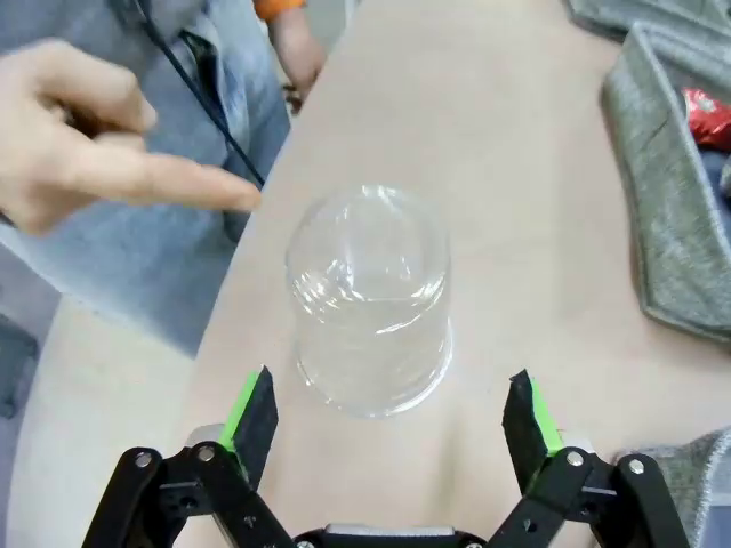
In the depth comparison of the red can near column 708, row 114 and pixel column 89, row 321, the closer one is the red can near column 708, row 114.
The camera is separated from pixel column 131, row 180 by 5 inches.
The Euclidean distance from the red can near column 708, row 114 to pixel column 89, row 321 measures 58 inches.
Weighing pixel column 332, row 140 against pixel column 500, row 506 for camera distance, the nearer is pixel column 500, row 506.
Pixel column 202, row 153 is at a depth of 12 inches.
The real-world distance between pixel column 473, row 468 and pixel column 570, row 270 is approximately 5 inches.
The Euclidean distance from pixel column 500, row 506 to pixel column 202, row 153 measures 13 inches.
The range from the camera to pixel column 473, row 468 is 8 inches.
